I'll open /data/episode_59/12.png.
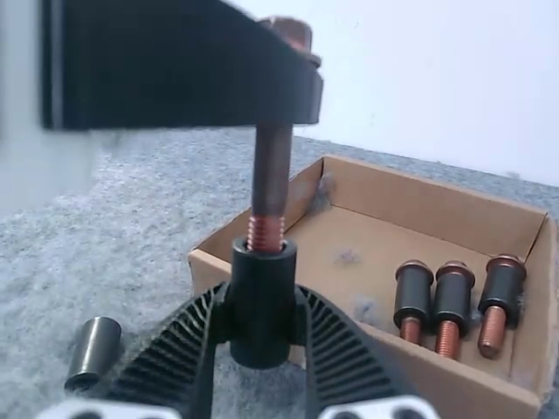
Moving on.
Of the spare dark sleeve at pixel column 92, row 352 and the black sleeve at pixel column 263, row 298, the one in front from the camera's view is the black sleeve.
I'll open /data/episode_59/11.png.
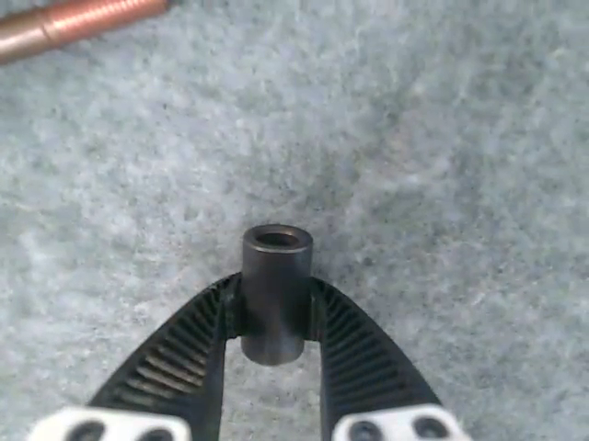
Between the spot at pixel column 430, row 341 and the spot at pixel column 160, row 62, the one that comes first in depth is the spot at pixel column 160, row 62.
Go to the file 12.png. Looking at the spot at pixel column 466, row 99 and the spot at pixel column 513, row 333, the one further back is the spot at pixel column 466, row 99.
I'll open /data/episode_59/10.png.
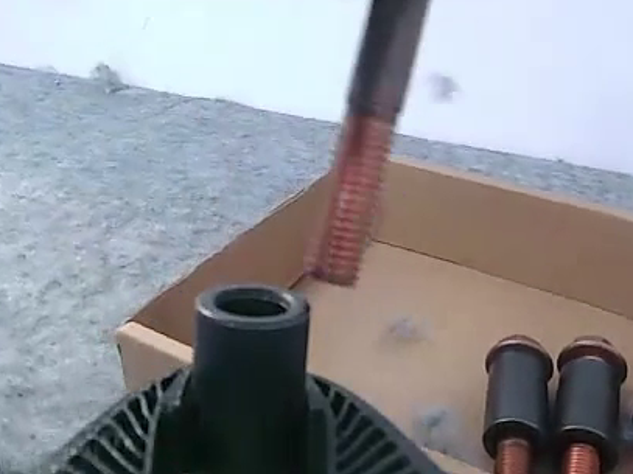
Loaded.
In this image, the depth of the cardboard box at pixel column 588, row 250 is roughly twenty-six centimetres.
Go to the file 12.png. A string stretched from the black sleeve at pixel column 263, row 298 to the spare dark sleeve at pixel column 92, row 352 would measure eleven centimetres.
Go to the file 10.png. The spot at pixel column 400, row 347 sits twenty-five centimetres from the camera.
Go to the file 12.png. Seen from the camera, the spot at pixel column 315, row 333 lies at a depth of ten centimetres.
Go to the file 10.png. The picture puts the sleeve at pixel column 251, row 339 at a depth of eleven centimetres.
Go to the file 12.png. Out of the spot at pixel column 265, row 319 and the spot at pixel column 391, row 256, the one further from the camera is the spot at pixel column 391, row 256.
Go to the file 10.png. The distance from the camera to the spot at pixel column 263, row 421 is eleven centimetres.
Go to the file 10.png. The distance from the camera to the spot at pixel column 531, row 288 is twenty-eight centimetres.
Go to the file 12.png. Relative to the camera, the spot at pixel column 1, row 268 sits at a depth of twenty-four centimetres.
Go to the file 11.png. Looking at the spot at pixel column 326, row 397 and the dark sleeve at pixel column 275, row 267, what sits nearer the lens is the spot at pixel column 326, row 397.
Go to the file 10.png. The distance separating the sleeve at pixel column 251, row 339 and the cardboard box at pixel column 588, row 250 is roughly nineteen centimetres.
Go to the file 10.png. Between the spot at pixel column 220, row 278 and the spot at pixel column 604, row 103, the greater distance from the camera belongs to the spot at pixel column 604, row 103.
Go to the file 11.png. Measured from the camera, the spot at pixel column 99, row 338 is fourteen centimetres away.
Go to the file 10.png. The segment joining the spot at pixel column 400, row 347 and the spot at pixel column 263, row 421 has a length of fourteen centimetres.
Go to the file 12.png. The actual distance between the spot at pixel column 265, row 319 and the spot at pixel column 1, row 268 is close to twenty-one centimetres.
